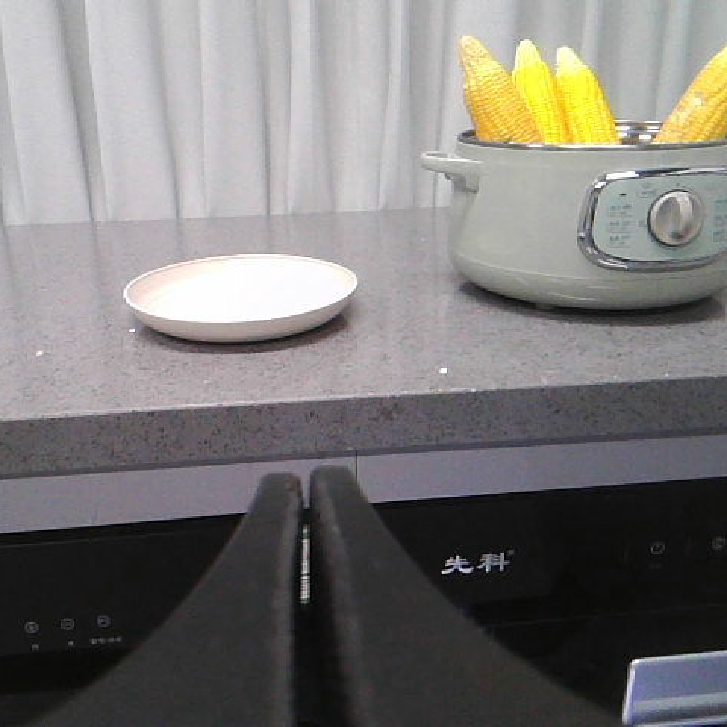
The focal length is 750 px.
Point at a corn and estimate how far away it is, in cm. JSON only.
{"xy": [705, 114], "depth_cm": 63.0}
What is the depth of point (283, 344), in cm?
57.2
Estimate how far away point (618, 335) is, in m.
0.571
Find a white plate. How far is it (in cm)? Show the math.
Location: (230, 299)
Opposite edges: (124, 298), (350, 298)
Apparent span = 350 - 124 = 226 px
Actual span ≈ 18.3 cm
Distance from the camera = focal length * actual span / apparent span = 750 * 18.3 / 226 = 60.7 cm
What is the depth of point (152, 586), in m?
0.528
